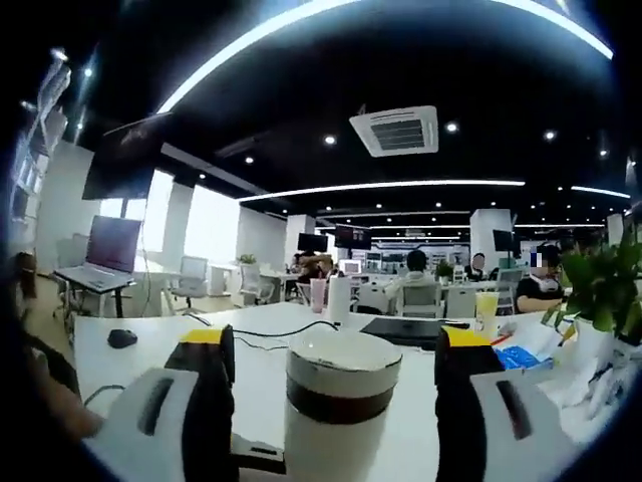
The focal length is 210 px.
If you stretched a string from pixel (416, 142) straight to pixel (465, 305), how long would it be, in cm? 212 cm
Is pixel (349, 176) nearer than 190 cm to the camera or not? no
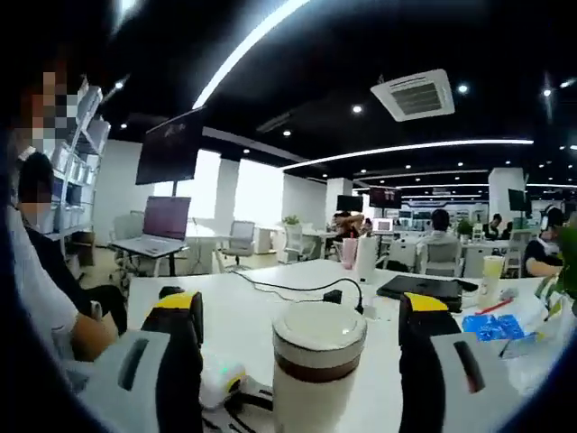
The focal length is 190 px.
If you stretched a string from pixel (270, 117) straight to pixel (224, 146), how long would it be, in cm? 183 cm
Is pixel (270, 117) nearer than 100 cm to the camera or not? no
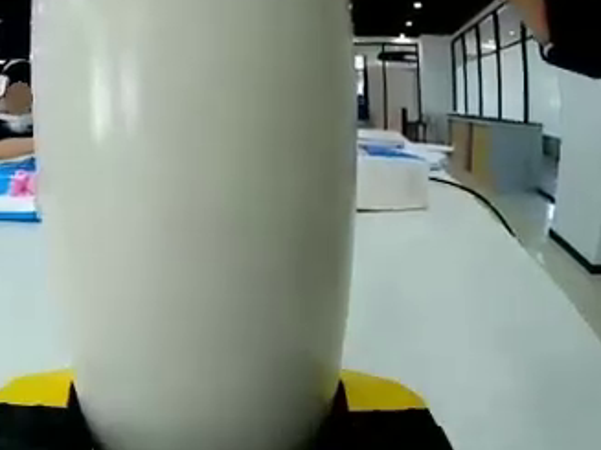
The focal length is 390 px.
If you stretched a string from pixel (59, 353) straight to pixel (52, 241), how long would it be, in cm? 14 cm
Is pixel (72, 322) nearer than 9 cm to the camera or not? yes
